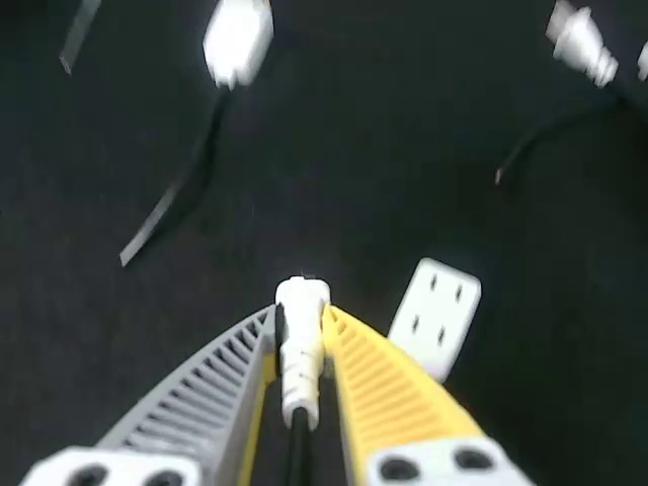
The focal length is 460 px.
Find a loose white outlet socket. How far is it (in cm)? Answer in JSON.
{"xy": [436, 317], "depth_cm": 20.9}
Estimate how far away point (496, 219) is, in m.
0.243
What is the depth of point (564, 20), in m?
0.273
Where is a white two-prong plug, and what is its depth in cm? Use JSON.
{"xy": [303, 340], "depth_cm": 11.9}
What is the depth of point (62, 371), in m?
0.221
